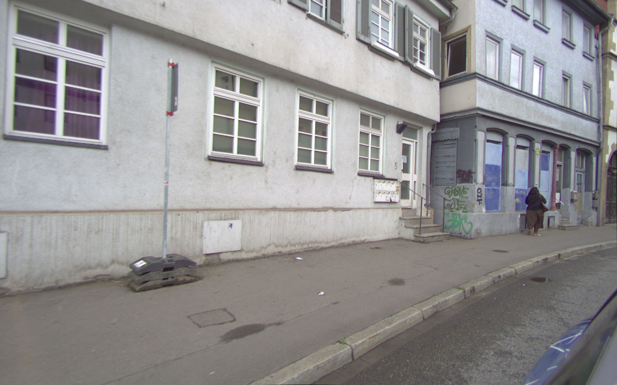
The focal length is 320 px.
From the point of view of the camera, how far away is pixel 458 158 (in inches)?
413

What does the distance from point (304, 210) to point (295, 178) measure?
26.3 inches

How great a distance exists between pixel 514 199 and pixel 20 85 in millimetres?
13046

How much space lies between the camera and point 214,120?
5639 mm

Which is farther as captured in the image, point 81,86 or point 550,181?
point 550,181

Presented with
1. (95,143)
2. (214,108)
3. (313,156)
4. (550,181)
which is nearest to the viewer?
(95,143)

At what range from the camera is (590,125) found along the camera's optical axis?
14.4m

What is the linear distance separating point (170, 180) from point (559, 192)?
48.5 feet

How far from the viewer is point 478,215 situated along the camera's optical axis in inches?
387

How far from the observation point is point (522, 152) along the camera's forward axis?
38.2 feet

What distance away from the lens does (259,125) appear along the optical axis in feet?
20.7

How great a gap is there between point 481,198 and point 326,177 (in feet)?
18.9

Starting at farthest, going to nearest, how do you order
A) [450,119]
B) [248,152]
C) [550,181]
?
[550,181] > [450,119] > [248,152]

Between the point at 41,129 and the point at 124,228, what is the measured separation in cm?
167

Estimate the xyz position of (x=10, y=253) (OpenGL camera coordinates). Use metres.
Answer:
(-3.42, -0.72, -3.72)

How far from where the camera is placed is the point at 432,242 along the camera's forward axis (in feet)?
28.0

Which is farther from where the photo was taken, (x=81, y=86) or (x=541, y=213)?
(x=541, y=213)

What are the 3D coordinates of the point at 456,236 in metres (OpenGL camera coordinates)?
(4.82, -1.46, -10.13)

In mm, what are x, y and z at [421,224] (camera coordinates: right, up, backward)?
(3340, -982, -9140)

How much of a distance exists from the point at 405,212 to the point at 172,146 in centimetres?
712

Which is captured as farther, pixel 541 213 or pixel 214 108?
pixel 541 213

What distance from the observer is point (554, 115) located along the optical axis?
12.6 metres

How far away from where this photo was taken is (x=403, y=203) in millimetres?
9819
